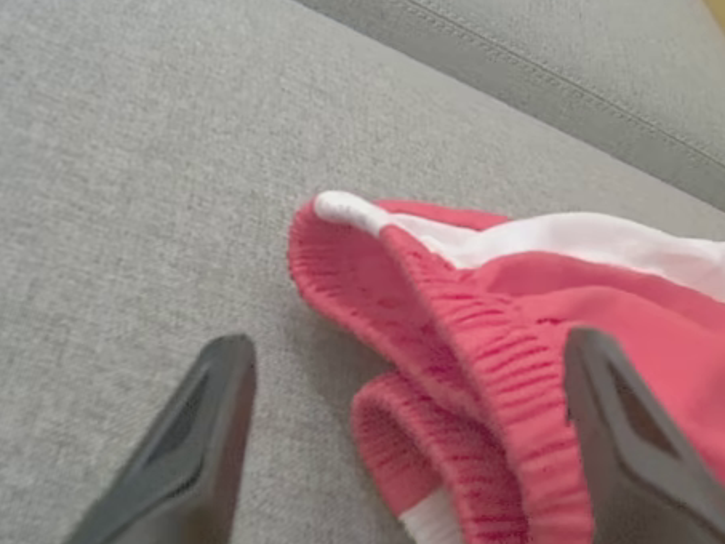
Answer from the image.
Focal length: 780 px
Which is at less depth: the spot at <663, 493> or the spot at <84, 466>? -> The spot at <663, 493>
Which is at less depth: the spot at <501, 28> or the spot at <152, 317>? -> The spot at <152, 317>
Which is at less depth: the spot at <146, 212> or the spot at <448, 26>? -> The spot at <146, 212>
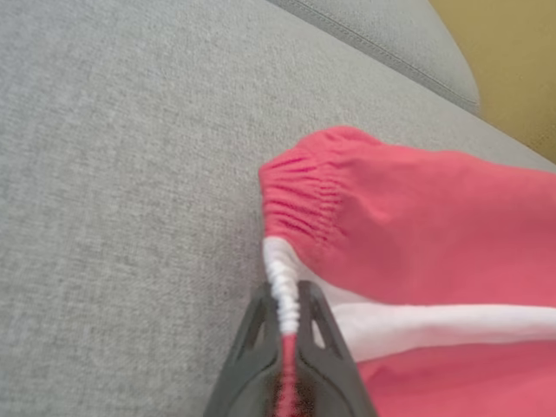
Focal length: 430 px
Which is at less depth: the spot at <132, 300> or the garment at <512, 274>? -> The spot at <132, 300>
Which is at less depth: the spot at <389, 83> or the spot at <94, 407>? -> The spot at <94, 407>
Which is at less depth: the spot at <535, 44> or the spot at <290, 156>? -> The spot at <290, 156>
